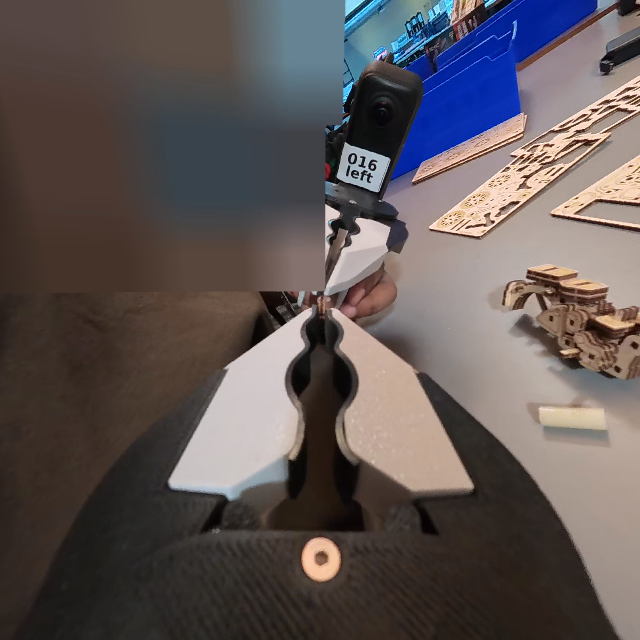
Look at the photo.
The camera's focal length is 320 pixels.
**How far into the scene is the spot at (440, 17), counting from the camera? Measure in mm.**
4565

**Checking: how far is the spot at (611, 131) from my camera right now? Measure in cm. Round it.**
34

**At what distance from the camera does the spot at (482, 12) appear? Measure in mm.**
938

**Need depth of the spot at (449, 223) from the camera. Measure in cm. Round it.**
38

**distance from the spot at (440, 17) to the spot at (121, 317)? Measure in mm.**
6208

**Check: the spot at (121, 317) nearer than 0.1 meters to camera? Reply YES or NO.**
NO

